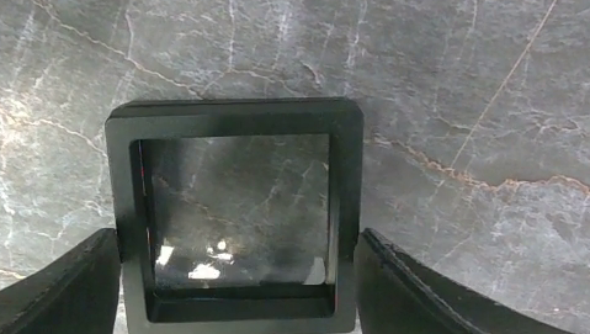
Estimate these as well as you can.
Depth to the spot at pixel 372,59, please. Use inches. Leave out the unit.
6
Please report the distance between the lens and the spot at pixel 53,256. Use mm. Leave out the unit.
173
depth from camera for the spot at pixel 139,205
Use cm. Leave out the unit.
16
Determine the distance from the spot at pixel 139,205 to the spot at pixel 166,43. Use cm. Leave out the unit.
5
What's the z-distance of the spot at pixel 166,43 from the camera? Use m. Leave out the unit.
0.15
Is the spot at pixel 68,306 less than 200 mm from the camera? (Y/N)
Y
